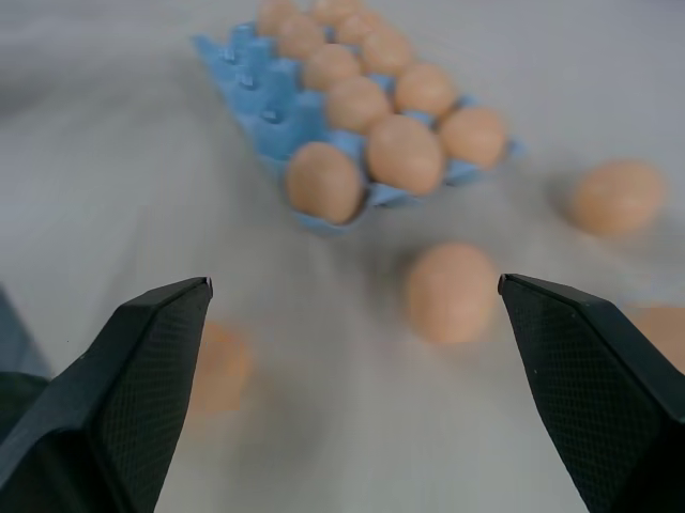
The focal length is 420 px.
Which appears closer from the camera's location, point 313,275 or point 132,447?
point 132,447

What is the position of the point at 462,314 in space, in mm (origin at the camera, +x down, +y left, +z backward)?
(23, -50, -169)

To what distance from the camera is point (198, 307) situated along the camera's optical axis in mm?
94

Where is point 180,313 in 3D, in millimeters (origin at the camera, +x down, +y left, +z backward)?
(11, 31, -83)

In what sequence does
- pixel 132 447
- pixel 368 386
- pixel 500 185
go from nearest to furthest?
pixel 132 447 → pixel 368 386 → pixel 500 185

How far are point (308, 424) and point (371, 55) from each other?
0.249 meters

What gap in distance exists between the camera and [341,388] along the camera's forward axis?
17.9cm

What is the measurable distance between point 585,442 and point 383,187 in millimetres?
170

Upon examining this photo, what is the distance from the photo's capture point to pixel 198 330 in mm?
94

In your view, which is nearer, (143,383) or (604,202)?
(143,383)

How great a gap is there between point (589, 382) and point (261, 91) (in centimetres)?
27.7

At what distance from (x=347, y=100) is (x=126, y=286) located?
0.159 m

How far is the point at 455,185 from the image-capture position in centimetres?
25.4

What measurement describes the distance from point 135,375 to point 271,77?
268 millimetres

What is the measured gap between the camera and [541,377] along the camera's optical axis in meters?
0.084

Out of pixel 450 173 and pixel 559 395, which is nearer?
pixel 559 395

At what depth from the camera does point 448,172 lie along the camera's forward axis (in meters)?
0.238

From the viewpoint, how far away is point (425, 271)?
18.4 centimetres

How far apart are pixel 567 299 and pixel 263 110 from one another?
251mm

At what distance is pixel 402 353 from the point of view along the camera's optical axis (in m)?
0.190

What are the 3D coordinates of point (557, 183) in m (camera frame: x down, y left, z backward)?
(-0.044, -0.133, -0.253)

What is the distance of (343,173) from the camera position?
8.26 inches

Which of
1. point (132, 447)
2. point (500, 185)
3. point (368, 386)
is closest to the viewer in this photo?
point (132, 447)
